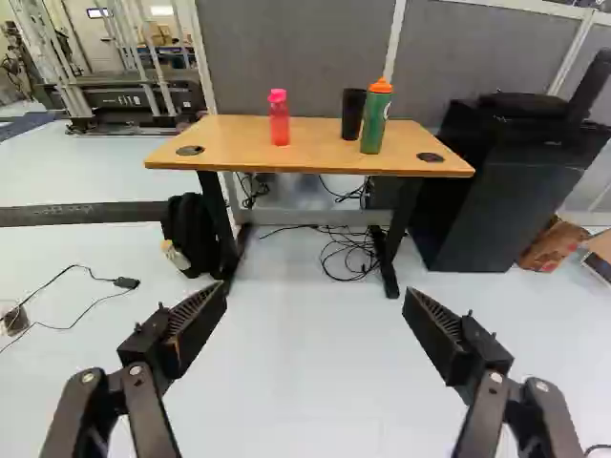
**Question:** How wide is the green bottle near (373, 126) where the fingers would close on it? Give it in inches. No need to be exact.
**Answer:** ~3 in

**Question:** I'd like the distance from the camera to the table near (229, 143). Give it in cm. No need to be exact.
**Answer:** ~85 cm

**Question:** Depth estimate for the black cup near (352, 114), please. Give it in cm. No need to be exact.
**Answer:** ~83 cm

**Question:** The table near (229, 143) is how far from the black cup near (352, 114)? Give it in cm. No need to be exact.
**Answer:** ~47 cm

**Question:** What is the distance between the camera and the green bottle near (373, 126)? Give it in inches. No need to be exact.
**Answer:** ~29 in

